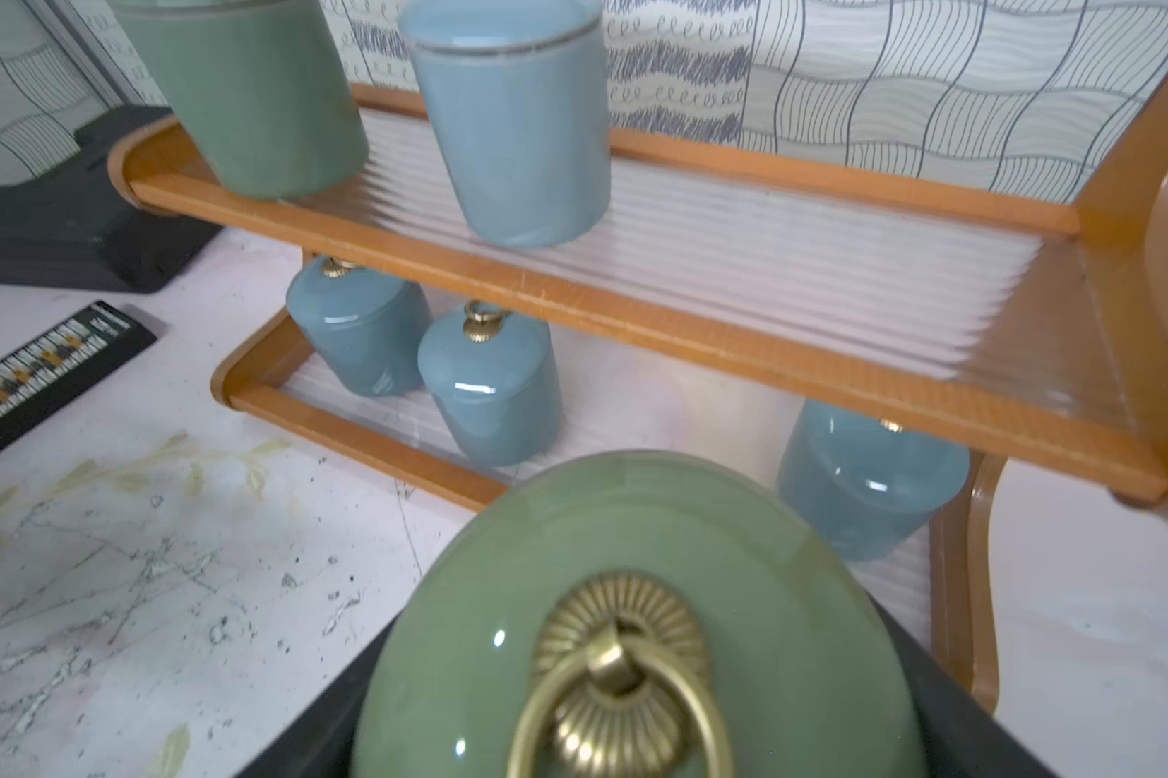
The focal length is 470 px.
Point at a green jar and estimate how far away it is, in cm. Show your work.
Pixel: (640, 550)
Endpoints: (401, 614), (877, 614)
Span in the image = 877 - 401 = 476 px
Actual span ~ 7.1 cm
Distance = focal length * actual span / span in the image = 470 * 7.1 / 476 = 7.0 cm
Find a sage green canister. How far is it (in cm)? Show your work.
Pixel: (216, 8)
Endpoints: (173, 109), (324, 19)
Span in the image = sqrt((324 - 173)**2 + (109 - 19)**2) = 176 px
Actual span ~ 7.9 cm
Distance = focal length * actual span / span in the image = 470 * 7.9 / 176 = 21.1 cm
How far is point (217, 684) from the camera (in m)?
0.251
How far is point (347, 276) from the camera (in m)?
0.292
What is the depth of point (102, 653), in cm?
26.1
